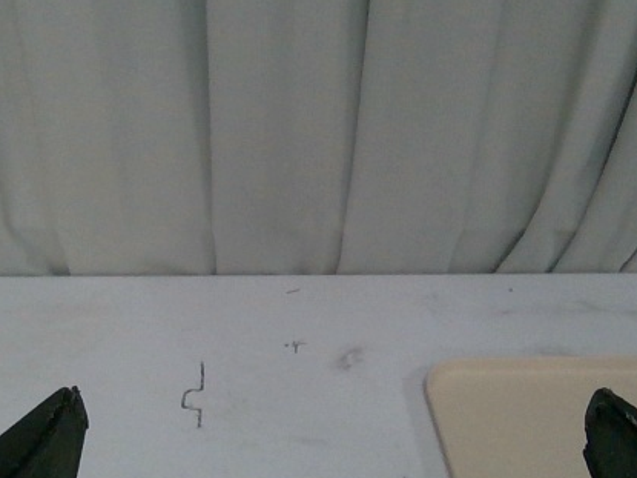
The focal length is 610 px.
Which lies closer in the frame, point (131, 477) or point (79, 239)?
point (131, 477)

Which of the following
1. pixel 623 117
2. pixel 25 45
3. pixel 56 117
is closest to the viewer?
pixel 25 45

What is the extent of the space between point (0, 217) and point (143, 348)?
0.584 ft

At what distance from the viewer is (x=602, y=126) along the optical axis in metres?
0.530

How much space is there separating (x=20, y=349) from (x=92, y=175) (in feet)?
0.511

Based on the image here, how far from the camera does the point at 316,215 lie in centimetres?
55.1

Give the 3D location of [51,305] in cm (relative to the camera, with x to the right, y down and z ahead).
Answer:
(-24.5, 6.0, 54.1)

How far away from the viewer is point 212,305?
1.824 feet

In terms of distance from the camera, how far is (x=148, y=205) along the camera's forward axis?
20.76 inches

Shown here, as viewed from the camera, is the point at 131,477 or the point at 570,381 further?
the point at 570,381

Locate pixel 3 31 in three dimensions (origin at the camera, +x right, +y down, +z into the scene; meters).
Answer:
(-0.232, -0.153, 0.438)

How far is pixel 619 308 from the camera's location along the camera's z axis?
23.23 inches

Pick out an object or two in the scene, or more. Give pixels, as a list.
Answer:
- plate [544, 477]

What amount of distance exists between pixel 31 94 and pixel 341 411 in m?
0.334

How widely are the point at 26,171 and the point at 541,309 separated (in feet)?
1.555

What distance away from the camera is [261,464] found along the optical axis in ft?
1.298

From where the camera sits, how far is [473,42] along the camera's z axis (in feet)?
1.538

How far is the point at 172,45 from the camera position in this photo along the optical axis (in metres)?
0.452
